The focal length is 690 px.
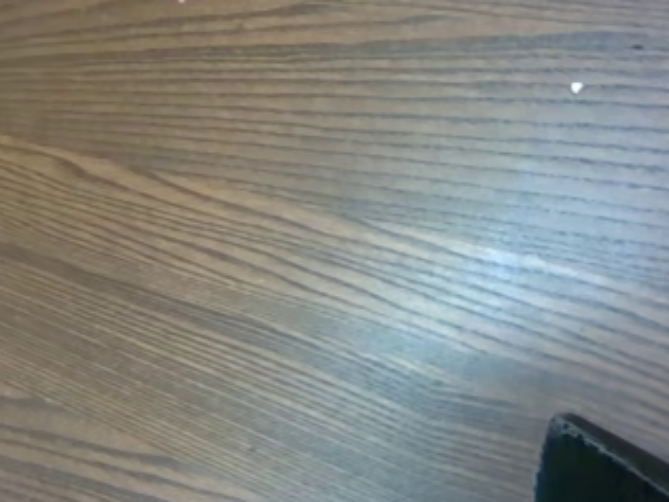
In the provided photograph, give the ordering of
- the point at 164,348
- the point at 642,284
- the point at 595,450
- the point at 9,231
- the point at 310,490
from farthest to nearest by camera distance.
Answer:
the point at 9,231 > the point at 164,348 > the point at 310,490 > the point at 642,284 > the point at 595,450

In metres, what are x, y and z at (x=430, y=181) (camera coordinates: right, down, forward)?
(0.050, -0.038, 0.385)

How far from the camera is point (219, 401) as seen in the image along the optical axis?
403 mm

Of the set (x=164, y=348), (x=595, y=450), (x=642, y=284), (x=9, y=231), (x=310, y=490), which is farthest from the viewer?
(x=9, y=231)

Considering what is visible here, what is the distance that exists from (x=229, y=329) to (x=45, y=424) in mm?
145

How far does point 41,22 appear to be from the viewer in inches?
18.21

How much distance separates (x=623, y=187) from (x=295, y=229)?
0.546 feet

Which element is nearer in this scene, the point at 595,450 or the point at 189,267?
the point at 595,450

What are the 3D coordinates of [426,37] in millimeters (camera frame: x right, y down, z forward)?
(50, -120, 393)

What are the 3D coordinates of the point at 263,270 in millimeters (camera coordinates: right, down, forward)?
(-42, 11, 404)

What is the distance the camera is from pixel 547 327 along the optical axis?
365 millimetres

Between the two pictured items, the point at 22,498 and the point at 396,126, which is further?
the point at 22,498

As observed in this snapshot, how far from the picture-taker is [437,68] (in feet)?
1.277

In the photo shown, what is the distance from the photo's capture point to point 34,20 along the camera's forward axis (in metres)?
0.464

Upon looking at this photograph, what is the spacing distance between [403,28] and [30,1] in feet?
0.910

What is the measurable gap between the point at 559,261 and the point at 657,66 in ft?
0.347

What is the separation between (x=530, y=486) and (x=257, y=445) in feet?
0.459

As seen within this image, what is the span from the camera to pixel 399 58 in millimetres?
395

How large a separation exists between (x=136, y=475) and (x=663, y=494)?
383 mm

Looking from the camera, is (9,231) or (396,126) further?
(9,231)

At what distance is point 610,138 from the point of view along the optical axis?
366 mm

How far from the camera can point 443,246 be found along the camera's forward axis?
1.249 ft

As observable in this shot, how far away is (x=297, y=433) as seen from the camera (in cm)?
39.1
